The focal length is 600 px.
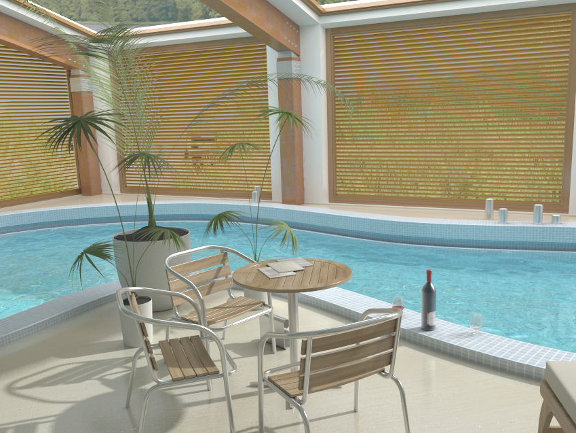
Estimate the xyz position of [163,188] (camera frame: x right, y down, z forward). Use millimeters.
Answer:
(-2632, -588, 12781)

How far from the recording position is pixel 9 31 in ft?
36.3

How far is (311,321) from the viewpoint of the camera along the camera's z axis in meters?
4.78

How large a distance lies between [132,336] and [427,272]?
7.08ft

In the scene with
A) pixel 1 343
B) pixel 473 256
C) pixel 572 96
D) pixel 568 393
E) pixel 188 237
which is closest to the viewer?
pixel 568 393

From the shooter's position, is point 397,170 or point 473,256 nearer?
point 473,256

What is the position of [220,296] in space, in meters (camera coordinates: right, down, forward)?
(-0.63, 0.73, 5.53)

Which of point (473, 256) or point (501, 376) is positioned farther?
point (473, 256)

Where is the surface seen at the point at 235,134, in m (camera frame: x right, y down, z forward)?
(-1.04, -1.61, 11.90)

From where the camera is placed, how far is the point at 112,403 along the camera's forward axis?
351 cm

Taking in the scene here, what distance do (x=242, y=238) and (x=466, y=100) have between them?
422cm

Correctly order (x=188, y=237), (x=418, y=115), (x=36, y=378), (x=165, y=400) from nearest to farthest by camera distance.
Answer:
(x=165, y=400), (x=36, y=378), (x=188, y=237), (x=418, y=115)

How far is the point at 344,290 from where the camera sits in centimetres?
529

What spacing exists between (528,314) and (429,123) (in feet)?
16.9

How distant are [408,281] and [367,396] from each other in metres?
3.36

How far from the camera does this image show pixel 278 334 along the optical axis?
2.70 m

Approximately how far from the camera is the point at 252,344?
434 cm

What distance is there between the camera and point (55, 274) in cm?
750

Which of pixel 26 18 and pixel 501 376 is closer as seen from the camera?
pixel 501 376

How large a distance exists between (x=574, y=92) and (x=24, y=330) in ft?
25.9

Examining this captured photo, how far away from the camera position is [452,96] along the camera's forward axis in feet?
32.1

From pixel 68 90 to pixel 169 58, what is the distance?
246 centimetres

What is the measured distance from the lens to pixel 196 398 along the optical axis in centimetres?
353
